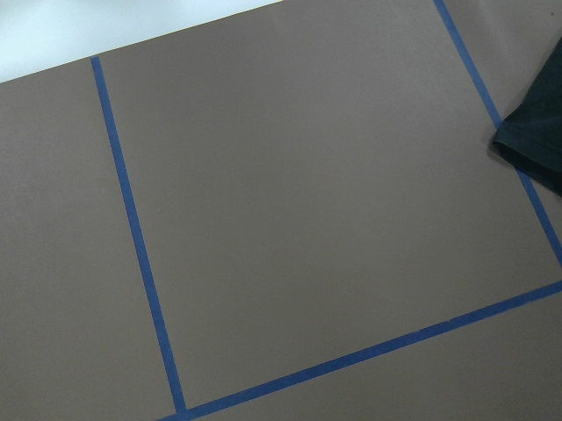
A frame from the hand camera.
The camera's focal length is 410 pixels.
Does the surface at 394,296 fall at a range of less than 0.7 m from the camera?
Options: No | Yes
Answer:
Yes
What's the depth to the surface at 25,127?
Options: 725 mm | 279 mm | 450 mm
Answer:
450 mm
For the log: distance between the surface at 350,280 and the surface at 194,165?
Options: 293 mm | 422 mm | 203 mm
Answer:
203 mm
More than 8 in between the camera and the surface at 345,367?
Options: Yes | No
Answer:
Yes
